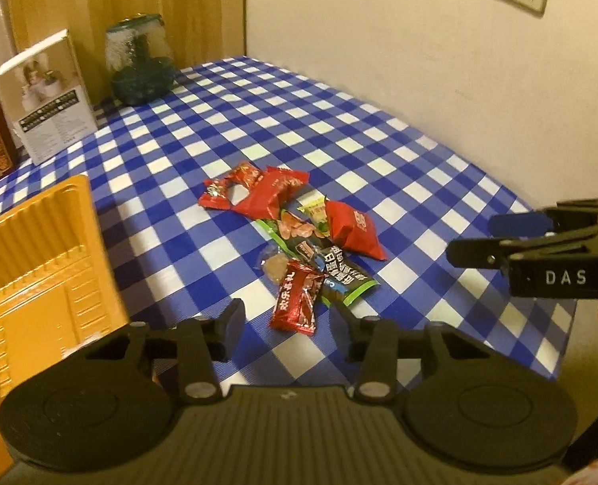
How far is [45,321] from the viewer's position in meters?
0.193

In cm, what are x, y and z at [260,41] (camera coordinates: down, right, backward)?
(-47.0, -8.7, -57.7)

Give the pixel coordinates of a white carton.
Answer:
(45, 97)

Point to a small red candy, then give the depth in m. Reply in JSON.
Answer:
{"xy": [298, 304], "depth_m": 0.212}

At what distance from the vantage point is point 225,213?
0.945ft

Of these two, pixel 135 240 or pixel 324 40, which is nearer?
pixel 135 240

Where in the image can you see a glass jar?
(141, 61)

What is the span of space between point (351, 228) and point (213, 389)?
193mm

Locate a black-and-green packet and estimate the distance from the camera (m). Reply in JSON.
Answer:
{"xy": [343, 276], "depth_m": 0.227}

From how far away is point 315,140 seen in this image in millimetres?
380

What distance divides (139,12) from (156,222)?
0.484 metres

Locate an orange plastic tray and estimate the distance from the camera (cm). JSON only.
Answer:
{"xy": [37, 260], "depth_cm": 22.4}

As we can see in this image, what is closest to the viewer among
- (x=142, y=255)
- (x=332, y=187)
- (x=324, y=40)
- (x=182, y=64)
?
(x=142, y=255)

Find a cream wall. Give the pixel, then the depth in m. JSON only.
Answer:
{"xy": [455, 61], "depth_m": 0.310}

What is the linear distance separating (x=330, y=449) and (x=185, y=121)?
462 millimetres

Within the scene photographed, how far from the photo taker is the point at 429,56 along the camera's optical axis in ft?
1.094

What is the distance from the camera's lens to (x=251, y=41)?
0.597m

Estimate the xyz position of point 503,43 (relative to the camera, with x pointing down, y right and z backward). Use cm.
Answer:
(-24.5, 26.0, -24.1)

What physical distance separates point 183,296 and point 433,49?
1.437 ft

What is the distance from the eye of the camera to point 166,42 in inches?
15.75

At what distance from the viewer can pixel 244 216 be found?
28.6cm

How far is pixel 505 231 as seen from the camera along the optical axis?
198 mm
